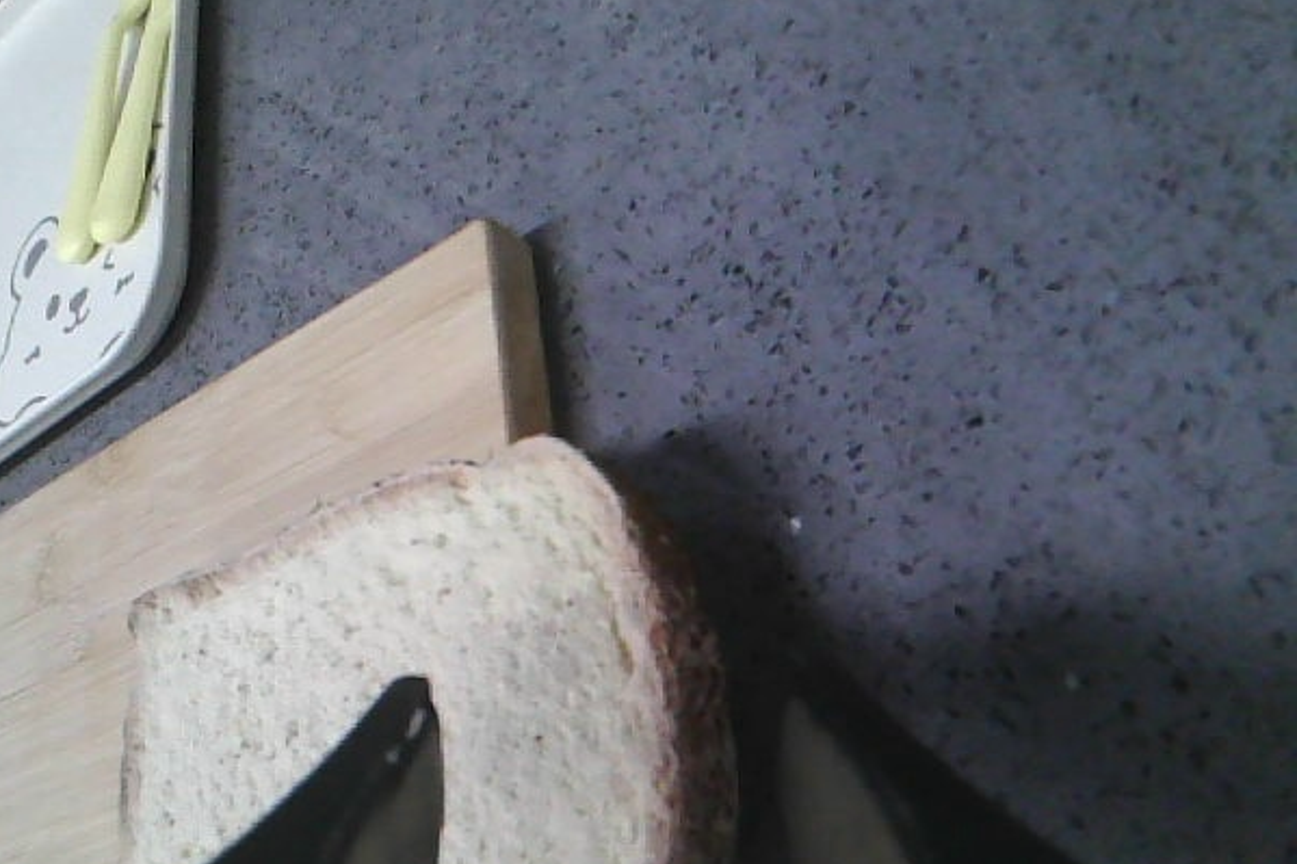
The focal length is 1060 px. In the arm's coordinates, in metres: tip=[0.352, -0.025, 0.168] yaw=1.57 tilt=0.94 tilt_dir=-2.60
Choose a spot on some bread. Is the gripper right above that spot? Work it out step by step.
Bread: at (505, 579)
Going straight down, the gripper lands at: (876, 792)
Error right in the image: about -0.047 m
Error up in the image: about 0.036 m
Image right, in the arm's axes = (cos(yaw), sin(yaw)) = (cos(1.57), sin(1.57)) = (0.001, 1.000)
Image up, in the arm's axes = (-sin(yaw), cos(yaw)) = (-1.000, 0.001)
Move = error right * image right + error up * image up = -0.047 * (0.001, 1.000) + 0.036 * (-1.000, 0.001) = (-0.036, -0.047) m
Goal = tip + move = (0.352, -0.025) + (-0.036, -0.047) = (0.316, -0.072) m
Length of the move = sqrt((-0.036)^2 + (-0.047)^2) = 0.059 m
Lined up (within 0.02 m)? 0.059 >= 0.02, so no
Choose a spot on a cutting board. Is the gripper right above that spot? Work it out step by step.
Cutting board: at (423, 369)
Going straight down, the gripper lands at: (876, 792)
Error right in the image: about -0.088 m
Error up in the image: about 0.096 m
Image right, in the arm's axes = (cos(yaw), sin(yaw)) = (cos(1.57), sin(1.57)) = (0.001, 1.000)
Image up, in the arm's axes = (-sin(yaw), cos(yaw)) = (-1.000, 0.001)
Move = error right * image right + error up * image up = -0.088 * (0.001, 1.000) + 0.096 * (-1.000, 0.001) = (-0.096, -0.088) m
Goal = tip + move = (0.352, -0.025) + (-0.096, -0.088) = (0.256, -0.113) m
Length of the move = sqrt((-0.096)^2 + (-0.088)^2) = 0.130 m
Lined up (within 0.02 m)? 0.130 >= 0.02, so no
